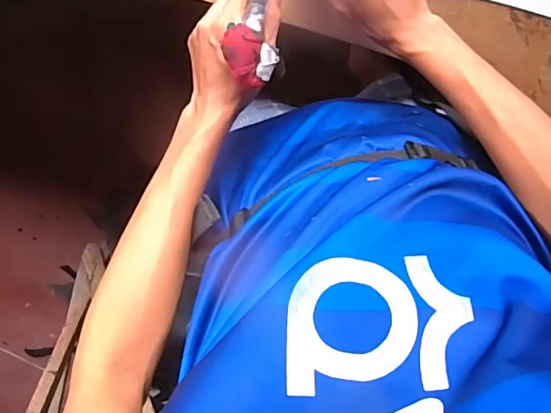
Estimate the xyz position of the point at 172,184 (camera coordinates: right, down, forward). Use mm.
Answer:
(-83, -17, 408)

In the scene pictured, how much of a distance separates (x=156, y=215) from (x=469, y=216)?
9.31 inches

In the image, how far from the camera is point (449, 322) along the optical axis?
0.867ft

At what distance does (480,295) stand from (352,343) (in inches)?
3.35

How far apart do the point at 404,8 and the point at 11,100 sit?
1.258 m

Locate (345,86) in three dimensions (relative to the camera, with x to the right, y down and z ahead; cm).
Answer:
(17.7, -30.0, 125.2)

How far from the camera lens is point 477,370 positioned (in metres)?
0.235

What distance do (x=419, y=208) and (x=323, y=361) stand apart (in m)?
0.129

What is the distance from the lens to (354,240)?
0.302m

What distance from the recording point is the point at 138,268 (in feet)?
1.240

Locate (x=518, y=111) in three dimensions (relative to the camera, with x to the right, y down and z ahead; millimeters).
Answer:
(189, -72, 359)

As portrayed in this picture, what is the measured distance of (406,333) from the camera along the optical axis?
0.262 metres

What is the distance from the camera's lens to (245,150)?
0.518 meters

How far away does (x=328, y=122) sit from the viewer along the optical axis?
0.481m

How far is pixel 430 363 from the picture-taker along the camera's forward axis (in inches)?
9.90

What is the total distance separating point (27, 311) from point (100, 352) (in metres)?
1.503

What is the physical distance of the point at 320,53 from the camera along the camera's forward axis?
118.7cm
